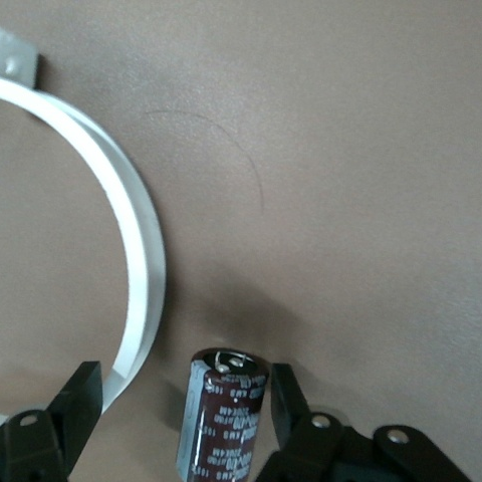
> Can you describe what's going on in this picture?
A brown cylindrical capacitor with pale printing stands between two black gripper fingers on a plain beige-brown surface. A white ring-shaped object comes in from the left edge, with a grey piece near the top-left corner. A faint curved line also shows on the surface.
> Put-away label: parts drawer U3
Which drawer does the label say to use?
The label says drawer U3.
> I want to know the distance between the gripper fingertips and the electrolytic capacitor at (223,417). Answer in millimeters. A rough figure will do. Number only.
31
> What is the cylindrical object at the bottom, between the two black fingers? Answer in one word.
Capacitor
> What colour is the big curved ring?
The ring is white.
